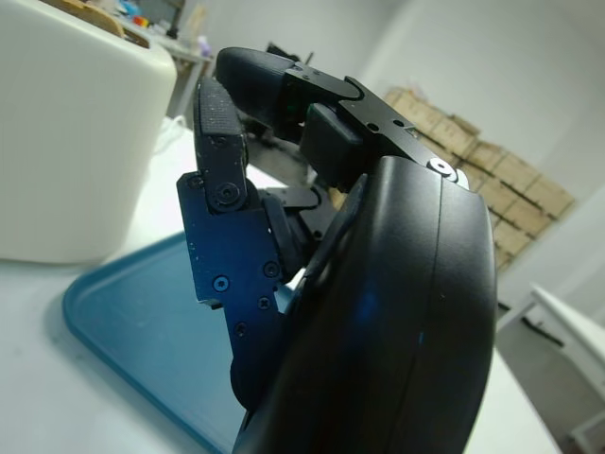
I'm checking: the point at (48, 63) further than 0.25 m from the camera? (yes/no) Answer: no
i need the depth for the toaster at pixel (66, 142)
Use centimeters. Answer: 17.0 cm
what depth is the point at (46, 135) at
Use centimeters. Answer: 16.4 cm
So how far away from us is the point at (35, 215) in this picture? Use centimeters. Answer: 18.4 cm
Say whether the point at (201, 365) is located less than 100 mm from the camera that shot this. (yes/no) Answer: no
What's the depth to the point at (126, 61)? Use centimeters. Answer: 16.0 cm
